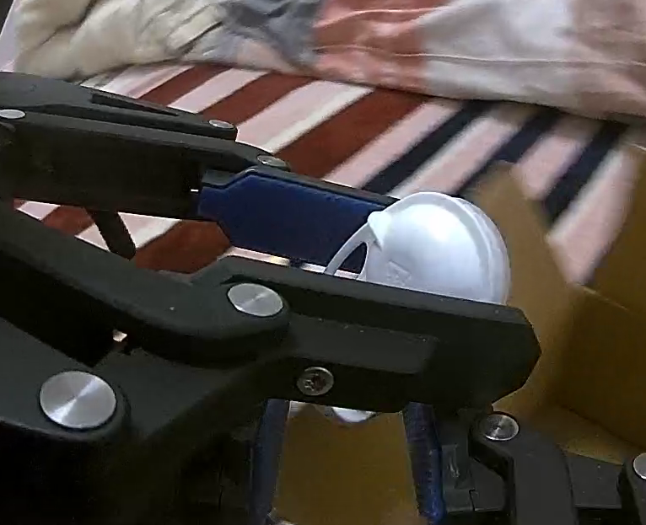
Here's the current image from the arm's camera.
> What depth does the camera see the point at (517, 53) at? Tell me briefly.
436 mm.
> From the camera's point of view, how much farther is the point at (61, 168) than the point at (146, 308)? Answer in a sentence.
The point at (61, 168) sits 43 mm further back.
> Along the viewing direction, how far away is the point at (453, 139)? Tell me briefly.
Roughly 472 mm from the viewpoint.
